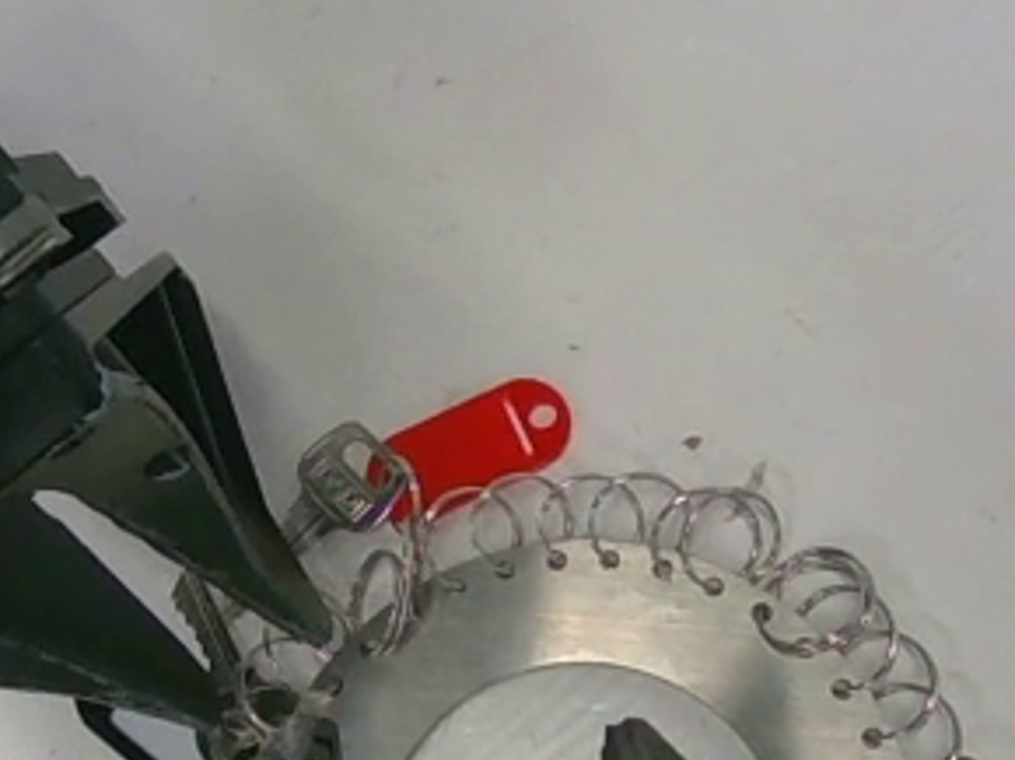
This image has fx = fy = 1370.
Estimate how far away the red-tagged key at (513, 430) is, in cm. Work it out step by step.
True size ≈ 3.8 cm
Opposite edges: (413, 471), (569, 408)
Size in pixels = sqrt((569 - 413)^2 + (471 - 408)^2) = 168 px
Distance from the camera = focal length * true size / size in pixels = 1370 * 3.8 / 168 = 31.0 cm
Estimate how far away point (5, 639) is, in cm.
21.7
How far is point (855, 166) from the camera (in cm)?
30.9
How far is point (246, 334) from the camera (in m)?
0.322
